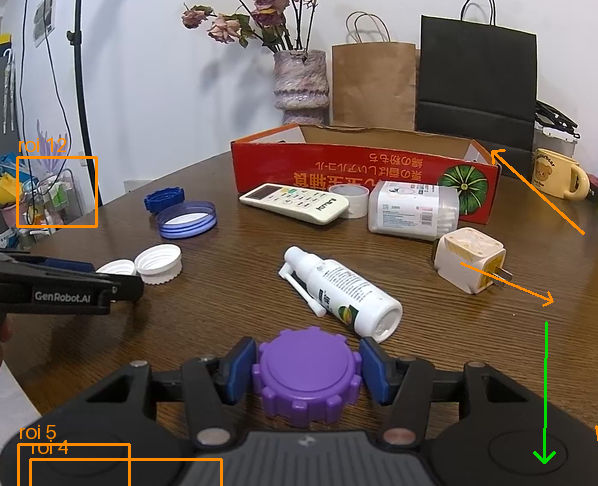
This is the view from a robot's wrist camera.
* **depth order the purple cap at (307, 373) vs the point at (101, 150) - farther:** the point at (101, 150)
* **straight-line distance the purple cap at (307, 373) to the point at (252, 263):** 5.9 inches
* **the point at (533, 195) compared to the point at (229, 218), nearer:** the point at (229, 218)
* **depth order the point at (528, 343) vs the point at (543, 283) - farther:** the point at (543, 283)
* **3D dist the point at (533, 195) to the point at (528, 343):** 16.3 inches
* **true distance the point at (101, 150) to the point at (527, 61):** 63.7 inches
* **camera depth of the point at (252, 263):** 10.1 inches
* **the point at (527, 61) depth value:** 16.7 inches
